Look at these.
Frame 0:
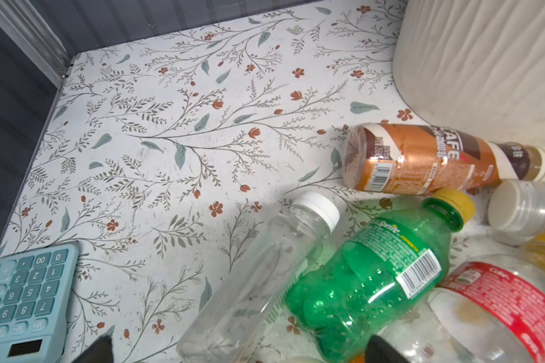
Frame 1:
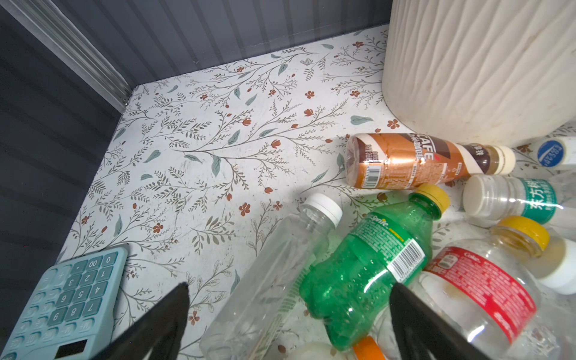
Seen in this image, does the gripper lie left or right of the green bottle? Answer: left
